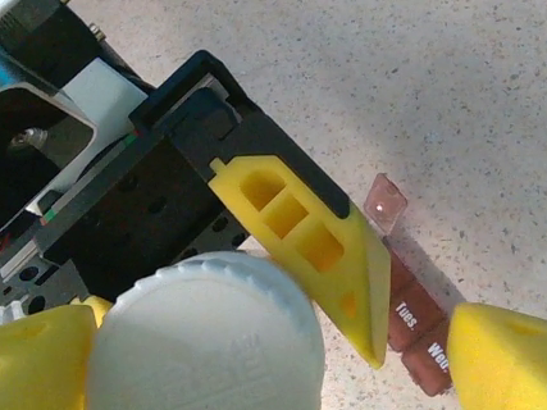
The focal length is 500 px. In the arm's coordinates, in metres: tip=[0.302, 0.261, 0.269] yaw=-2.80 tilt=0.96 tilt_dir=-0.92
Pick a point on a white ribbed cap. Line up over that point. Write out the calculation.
White ribbed cap: at (201, 361)
Going straight down, the gripper lands at: (273, 329)
Error right in the picture: about -0.007 m
Error up in the picture: about -0.006 m
Picture right, in the arm's axes = (cos(yaw), sin(yaw)) = (cos(-2.80), sin(-2.80)) = (-0.942, -0.335)
Picture up, in the arm's axes = (-sin(yaw), cos(yaw)) = (0.335, -0.942)
Move = error right * picture right + error up * picture up = -0.007 * (-0.942, -0.335) + (-0.006) * (0.335, -0.942) = (0.005, 0.008) m
Target = tip + move = (0.302, 0.261) + (0.005, 0.008) = (0.307, 0.269) m
Length of the move = sqrt(0.005^2 + 0.008^2) = 0.009 m
Lined up before the move (within 0.02 m)? 0.009 < 0.02, so yes
